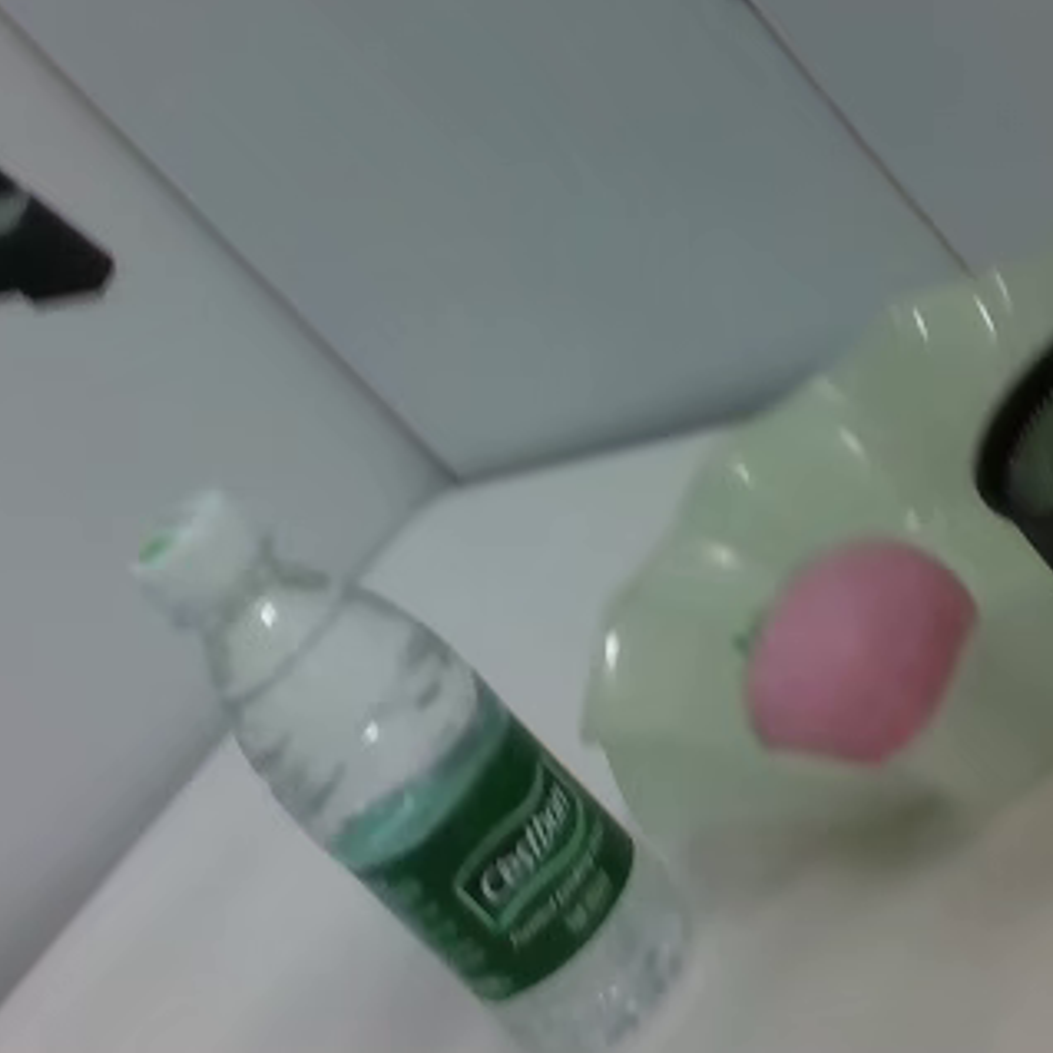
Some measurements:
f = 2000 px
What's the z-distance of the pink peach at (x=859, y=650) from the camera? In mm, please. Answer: 492 millimeters
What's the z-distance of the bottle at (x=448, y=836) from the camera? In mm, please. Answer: 502 millimeters
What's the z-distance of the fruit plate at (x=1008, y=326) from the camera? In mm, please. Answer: 592 millimeters
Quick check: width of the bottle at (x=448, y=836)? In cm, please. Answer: 6 centimeters
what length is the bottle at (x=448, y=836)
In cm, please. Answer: 17 centimeters
